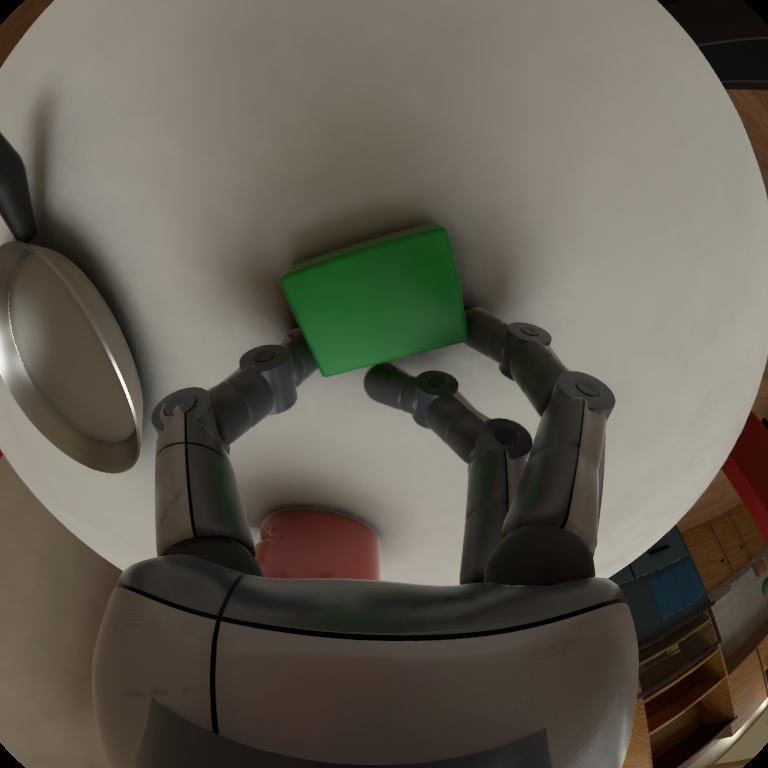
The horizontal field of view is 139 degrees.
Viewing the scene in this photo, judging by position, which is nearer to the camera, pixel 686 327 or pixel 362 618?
pixel 362 618

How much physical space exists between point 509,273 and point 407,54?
0.093 metres

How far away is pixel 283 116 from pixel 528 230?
3.92 inches

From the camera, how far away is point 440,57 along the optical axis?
0.066 meters

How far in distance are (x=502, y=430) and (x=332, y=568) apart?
14.1 centimetres

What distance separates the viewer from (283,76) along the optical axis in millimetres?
69

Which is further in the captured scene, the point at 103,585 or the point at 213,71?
the point at 103,585

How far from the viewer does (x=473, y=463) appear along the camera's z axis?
0.089 metres

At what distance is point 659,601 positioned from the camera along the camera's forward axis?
124.1 cm

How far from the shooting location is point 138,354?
5.27 inches

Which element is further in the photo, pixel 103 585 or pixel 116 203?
pixel 103 585

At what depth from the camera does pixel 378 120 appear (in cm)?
8.1

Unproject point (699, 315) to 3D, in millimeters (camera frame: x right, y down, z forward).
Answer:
(183, -40, 115)

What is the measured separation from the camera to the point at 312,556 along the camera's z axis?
17.1 cm

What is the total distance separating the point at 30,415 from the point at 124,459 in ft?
0.364

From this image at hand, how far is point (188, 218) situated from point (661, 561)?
2.958m

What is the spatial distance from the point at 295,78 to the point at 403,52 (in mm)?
38

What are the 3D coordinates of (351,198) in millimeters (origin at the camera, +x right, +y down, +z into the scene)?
(-11, -65, 98)

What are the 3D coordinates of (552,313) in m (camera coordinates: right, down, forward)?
(0.073, -0.031, 0.122)

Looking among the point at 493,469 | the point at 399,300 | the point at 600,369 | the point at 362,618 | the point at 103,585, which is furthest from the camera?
the point at 103,585

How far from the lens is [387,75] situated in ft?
0.232

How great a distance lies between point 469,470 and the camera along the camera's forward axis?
3.53 inches

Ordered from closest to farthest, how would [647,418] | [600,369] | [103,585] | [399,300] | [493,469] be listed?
[493,469]
[399,300]
[600,369]
[647,418]
[103,585]
